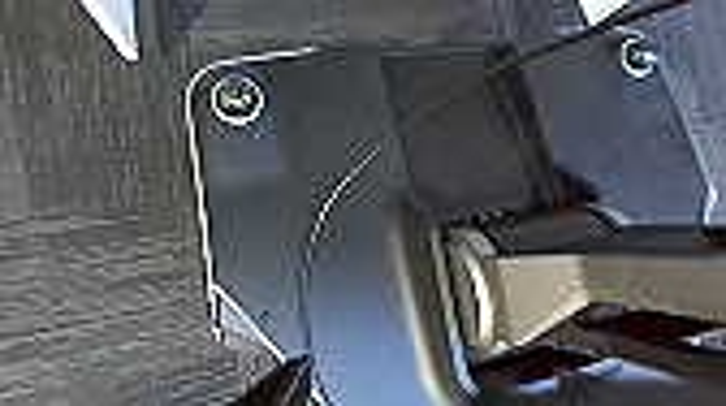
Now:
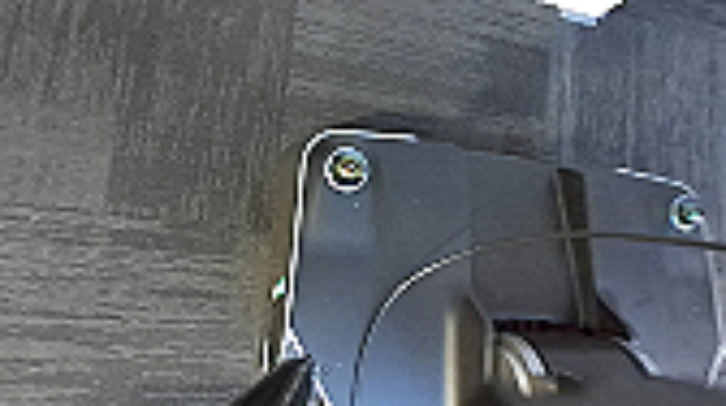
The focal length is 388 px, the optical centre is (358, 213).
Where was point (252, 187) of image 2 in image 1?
[183, 156]
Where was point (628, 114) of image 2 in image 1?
out of view
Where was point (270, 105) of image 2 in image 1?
[177, 66]
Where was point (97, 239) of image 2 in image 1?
[34, 248]
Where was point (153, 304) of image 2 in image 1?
[112, 300]
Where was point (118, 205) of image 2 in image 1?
[46, 208]
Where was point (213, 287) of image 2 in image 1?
[170, 267]
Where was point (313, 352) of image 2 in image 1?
[247, 300]
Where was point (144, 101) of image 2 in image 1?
[42, 95]
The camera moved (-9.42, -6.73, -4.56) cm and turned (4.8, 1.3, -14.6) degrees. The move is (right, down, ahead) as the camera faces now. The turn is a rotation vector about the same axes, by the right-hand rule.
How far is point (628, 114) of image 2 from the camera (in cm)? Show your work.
Same point in image 1: out of view, so can't triangulate
Depth by eye ~ 95.5 cm
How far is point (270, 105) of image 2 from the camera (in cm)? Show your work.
Same point in image 1: (177, 66)
Lens distortion: small
Without the rotation = (177, 66) rotated by (-4.8, -1.3, 14.6) degrees = (210, 60)
Shift in x = 210 - 270 = -60 px
Pixels from centre = 210 - 358 = -148 px
Depth = (focal length * move right - pixels from centre * move ahead) / shift = (388 * (-9.42) - (-148) * (-4.56)) / (-60) = (-3654.96 - 674.88) / (-60) = -4329.84 / (-60) = 72.2 cm
